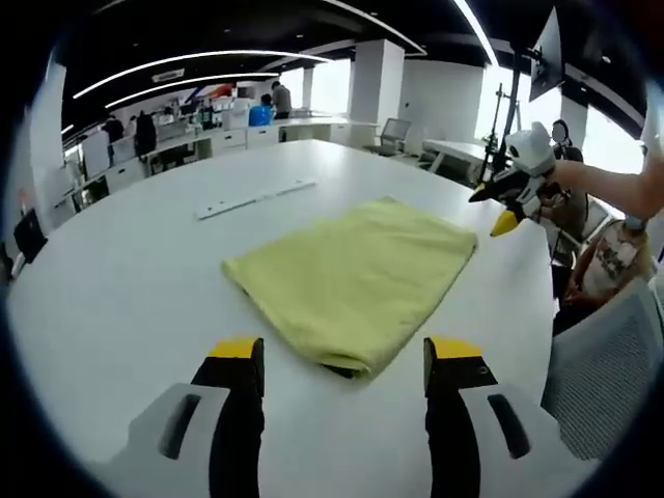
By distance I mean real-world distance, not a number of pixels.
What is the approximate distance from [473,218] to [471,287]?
262mm

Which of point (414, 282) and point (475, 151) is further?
point (475, 151)

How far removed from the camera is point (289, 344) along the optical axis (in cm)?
18.7

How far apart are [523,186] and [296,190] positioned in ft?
1.544

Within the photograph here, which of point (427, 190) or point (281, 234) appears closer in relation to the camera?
point (281, 234)

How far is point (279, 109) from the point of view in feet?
11.794

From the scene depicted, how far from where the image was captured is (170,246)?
0.950 feet

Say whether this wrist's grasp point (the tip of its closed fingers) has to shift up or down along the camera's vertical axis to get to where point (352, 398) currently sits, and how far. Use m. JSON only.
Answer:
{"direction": "down", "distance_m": 0.072}

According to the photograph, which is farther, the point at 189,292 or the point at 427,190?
the point at 427,190

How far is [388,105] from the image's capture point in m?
3.622

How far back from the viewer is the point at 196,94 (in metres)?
3.936

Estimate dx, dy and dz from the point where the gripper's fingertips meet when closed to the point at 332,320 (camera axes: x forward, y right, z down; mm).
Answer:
(86, -6, 21)

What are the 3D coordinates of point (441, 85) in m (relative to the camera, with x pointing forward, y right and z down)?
(3.297, 2.074, -3.365)

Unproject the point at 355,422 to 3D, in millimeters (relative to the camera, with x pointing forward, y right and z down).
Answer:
(131, 11, 136)

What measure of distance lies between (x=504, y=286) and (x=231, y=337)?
0.366 meters

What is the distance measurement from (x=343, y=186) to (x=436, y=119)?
4532mm

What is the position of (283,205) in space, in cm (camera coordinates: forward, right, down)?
(42.3, -11.5, -8.3)

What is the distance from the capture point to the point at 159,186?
1.772ft

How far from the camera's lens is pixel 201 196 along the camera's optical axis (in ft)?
1.501

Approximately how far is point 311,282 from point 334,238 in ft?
0.327

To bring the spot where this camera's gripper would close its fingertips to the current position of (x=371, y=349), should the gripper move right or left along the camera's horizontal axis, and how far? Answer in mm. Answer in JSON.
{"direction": "right", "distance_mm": 31}

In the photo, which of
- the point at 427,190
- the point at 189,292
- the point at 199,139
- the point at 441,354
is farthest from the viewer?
the point at 199,139

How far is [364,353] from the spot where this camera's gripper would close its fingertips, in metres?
0.076

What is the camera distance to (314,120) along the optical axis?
293.0 centimetres

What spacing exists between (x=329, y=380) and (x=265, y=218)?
0.299 m

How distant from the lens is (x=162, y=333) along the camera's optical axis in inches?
6.56

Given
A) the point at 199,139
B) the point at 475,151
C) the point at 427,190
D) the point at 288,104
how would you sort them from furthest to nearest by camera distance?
1. the point at 288,104
2. the point at 475,151
3. the point at 199,139
4. the point at 427,190
